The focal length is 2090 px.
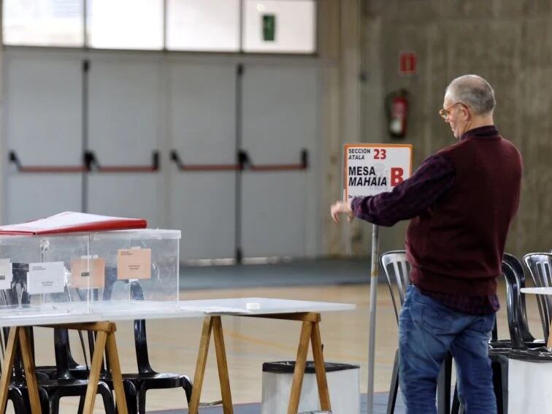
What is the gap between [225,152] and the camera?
2524cm

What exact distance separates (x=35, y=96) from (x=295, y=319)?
14.8 metres

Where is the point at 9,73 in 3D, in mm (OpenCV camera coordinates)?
(-2975, -1494, 23291)

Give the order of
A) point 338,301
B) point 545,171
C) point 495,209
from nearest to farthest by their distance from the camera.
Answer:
1. point 495,209
2. point 338,301
3. point 545,171

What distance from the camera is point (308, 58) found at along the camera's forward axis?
84.8 ft

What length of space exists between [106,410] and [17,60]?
48.4ft

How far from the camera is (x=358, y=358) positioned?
1425 centimetres

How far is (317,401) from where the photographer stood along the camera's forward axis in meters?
8.97

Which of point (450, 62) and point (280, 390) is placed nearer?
point (280, 390)

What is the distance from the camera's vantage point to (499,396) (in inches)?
391

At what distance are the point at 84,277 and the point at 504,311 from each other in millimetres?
10752

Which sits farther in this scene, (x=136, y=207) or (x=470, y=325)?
(x=136, y=207)

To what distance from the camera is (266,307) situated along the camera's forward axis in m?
8.78

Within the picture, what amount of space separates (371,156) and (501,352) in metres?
1.23

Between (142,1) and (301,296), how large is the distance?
18.3 feet

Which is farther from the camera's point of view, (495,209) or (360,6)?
(360,6)

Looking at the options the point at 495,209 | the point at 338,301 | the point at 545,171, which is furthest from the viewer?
the point at 545,171

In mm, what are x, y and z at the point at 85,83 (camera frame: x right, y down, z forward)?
(-2186, -1413, 23859)

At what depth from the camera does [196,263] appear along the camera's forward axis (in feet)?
82.2

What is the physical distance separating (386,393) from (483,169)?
4.43 m

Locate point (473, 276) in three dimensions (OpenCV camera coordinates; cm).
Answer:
(73, 26, 775)

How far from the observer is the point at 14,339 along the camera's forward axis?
8297 mm

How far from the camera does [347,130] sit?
2631cm
